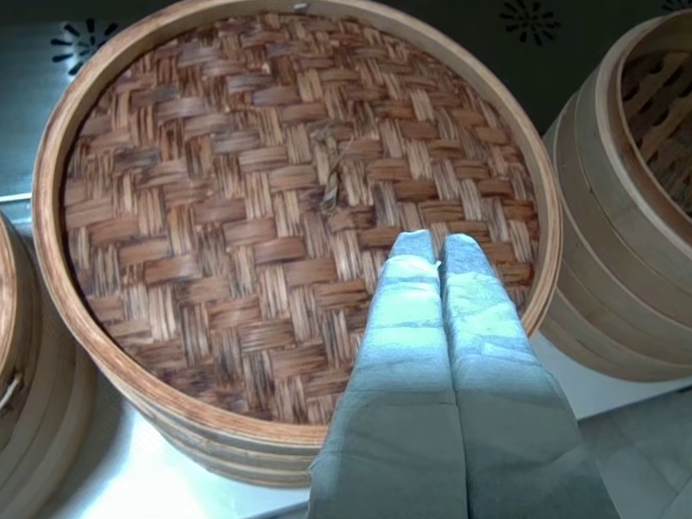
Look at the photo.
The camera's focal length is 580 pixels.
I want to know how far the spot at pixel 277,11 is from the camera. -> 347 mm
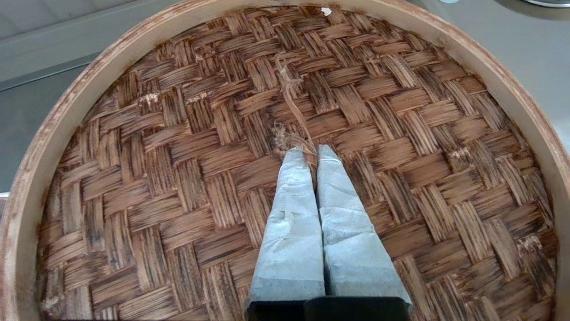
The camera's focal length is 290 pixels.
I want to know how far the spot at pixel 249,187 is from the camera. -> 152 mm
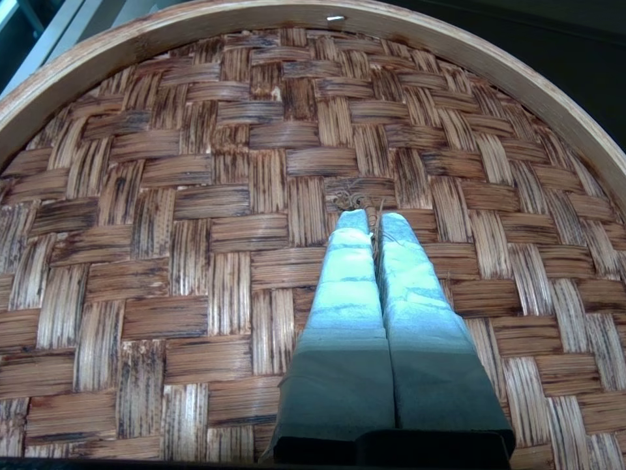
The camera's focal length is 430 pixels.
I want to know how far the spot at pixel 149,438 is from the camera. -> 118 mm
